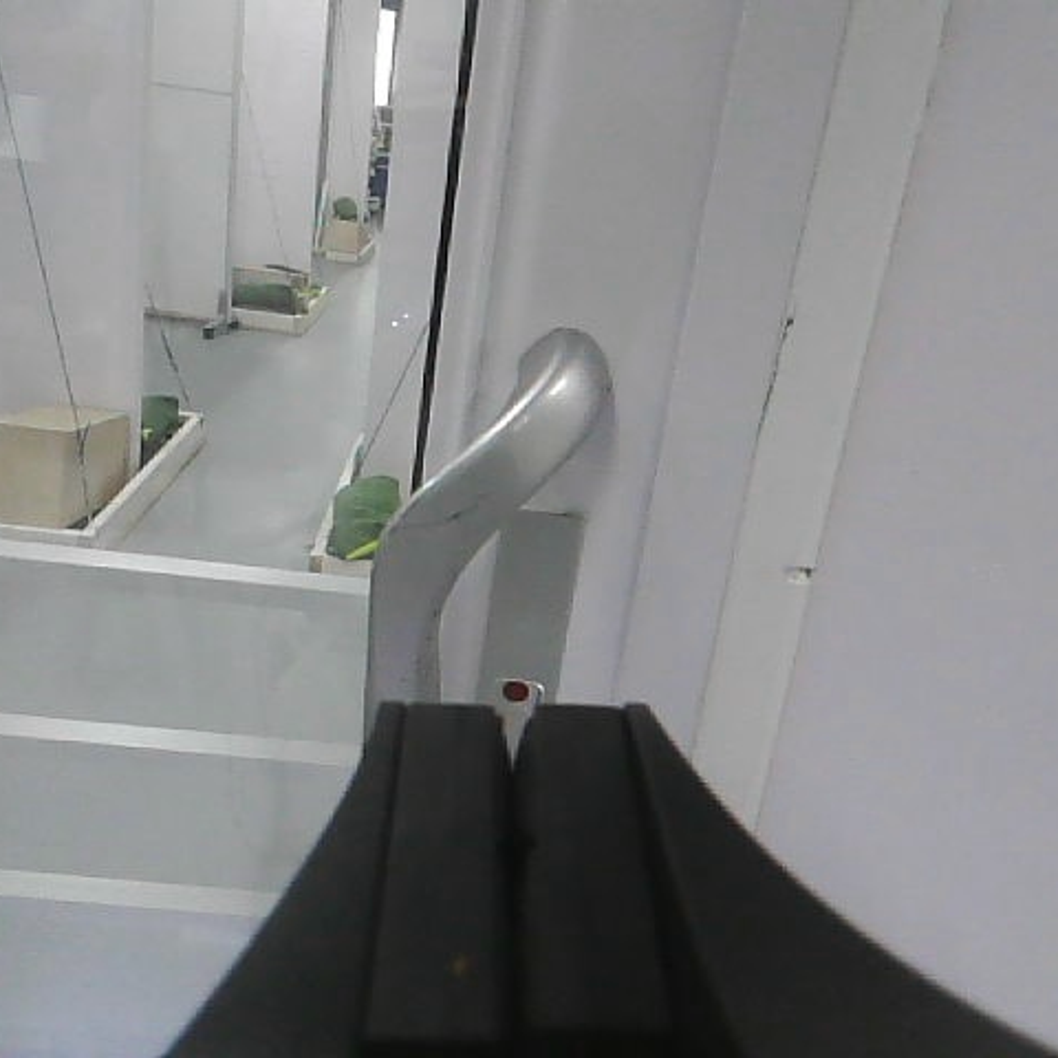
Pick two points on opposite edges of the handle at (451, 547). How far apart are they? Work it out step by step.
Actual size ≈ 13.1 cm
Edges: (364, 698), (576, 332)
Apparent size = √((576 − 364)² + (698 − 332)²) = 423 px
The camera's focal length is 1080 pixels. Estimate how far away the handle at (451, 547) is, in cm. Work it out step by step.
Distance = focal length × actual size / apparent size = 1080 × 13.1 / 423 = 33.4 cm
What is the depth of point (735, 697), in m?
0.40
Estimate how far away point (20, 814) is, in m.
0.40
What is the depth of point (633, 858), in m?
0.09
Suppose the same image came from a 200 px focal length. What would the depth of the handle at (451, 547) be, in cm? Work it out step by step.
Distance = focal length × actual size / apparent size = 200 × 13.1 / 423 = 6.2 cm
